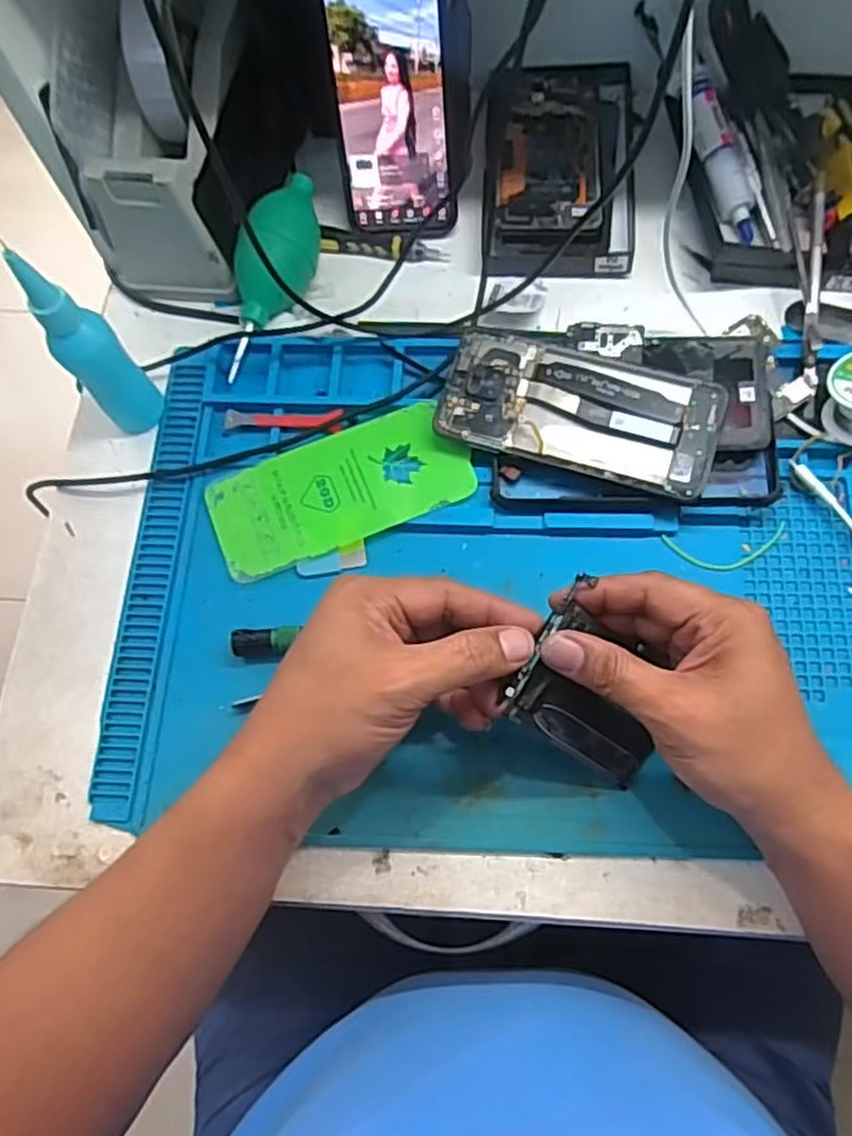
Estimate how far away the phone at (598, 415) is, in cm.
42.9
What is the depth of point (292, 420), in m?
0.460
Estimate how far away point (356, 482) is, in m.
0.440
